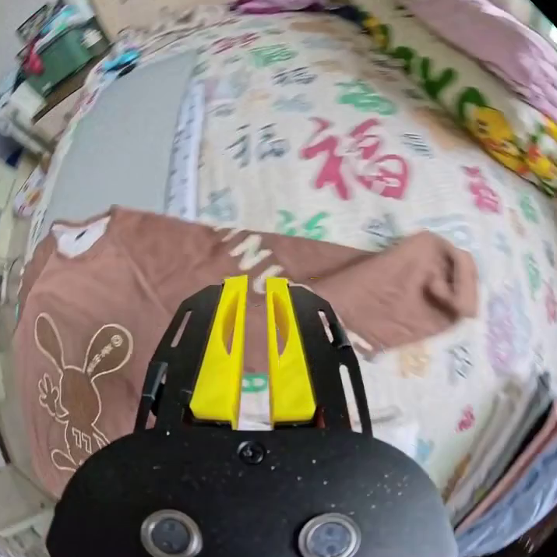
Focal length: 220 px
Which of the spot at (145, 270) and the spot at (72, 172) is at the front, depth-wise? The spot at (145, 270)
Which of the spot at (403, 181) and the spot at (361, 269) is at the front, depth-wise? The spot at (361, 269)
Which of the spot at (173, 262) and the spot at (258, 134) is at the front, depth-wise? The spot at (173, 262)
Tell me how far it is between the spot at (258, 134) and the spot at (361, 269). 43.9 centimetres
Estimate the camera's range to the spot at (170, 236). 46.2 centimetres
